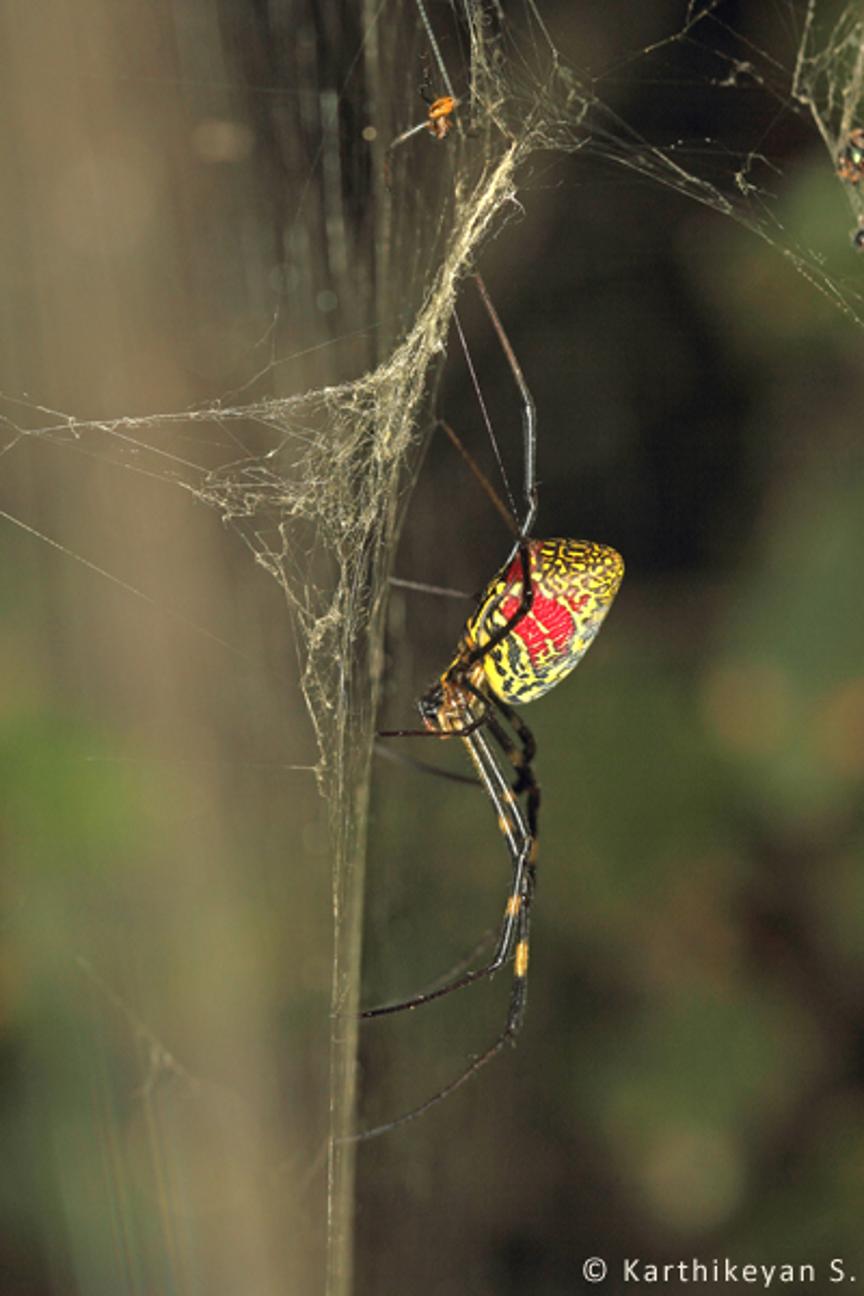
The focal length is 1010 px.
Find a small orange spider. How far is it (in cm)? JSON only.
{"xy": [433, 117], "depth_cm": 11.1}
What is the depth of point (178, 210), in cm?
11.7
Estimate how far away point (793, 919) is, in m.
0.160
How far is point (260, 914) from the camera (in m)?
0.151
